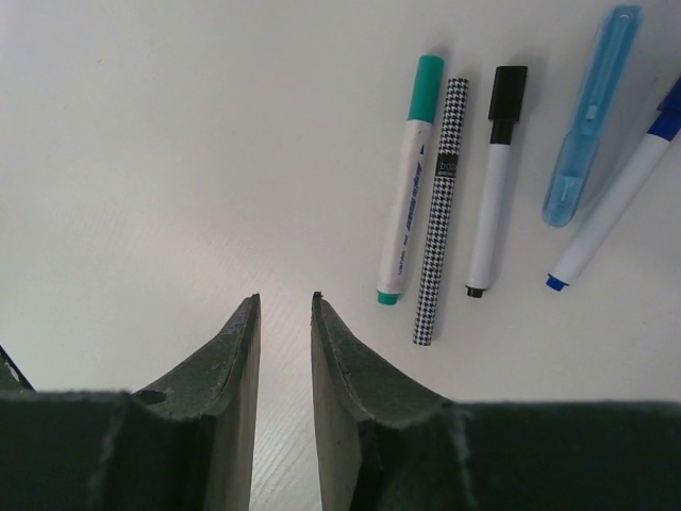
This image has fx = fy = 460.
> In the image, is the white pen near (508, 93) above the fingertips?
yes
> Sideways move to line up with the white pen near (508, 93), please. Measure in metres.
0.097 metres right
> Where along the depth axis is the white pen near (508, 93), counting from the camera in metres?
0.199 metres
